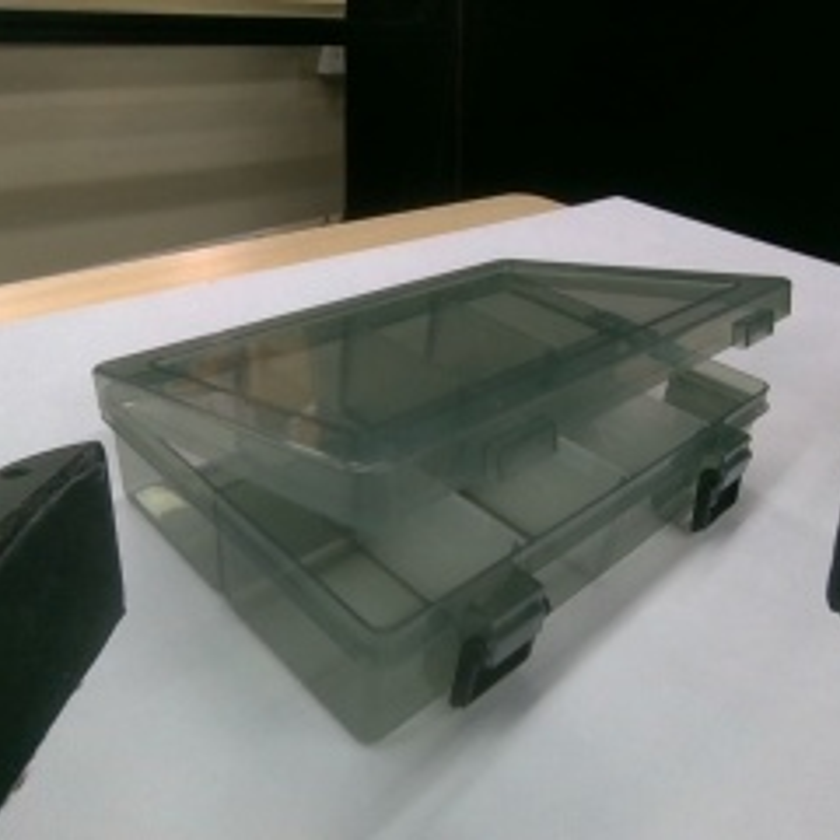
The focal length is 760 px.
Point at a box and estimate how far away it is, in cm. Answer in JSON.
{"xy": [407, 453], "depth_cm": 15.0}
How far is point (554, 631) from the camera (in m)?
0.218
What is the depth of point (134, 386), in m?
0.215
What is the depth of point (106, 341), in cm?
34.5
